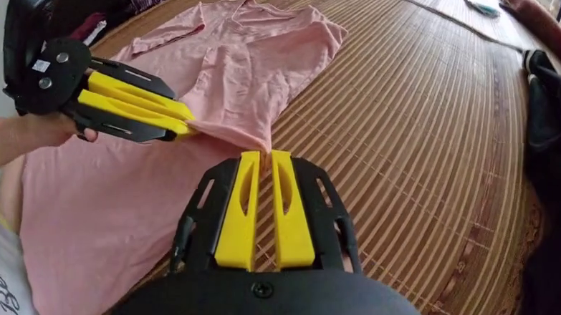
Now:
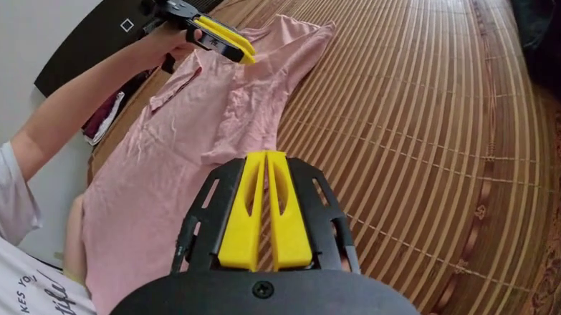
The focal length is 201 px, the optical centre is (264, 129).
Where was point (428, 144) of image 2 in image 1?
[433, 196]
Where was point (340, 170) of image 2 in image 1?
[352, 197]
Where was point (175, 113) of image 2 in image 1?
[160, 65]
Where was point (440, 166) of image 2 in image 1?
[438, 219]
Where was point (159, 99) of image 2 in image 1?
[144, 43]
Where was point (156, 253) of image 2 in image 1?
[108, 228]
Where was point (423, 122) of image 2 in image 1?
[433, 175]
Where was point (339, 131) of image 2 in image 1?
[357, 156]
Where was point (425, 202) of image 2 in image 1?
[419, 249]
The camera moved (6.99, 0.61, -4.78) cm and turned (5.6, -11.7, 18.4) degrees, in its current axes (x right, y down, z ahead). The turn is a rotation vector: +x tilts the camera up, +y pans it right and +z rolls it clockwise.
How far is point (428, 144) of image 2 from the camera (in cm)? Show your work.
Match in image 1: (433, 196)
Lens distortion: too large to triangulate
Estimated depth ≈ 17.8 cm
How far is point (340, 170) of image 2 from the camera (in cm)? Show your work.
Match in image 1: (352, 197)
Lens distortion: too large to triangulate
Estimated depth ≈ 21.9 cm
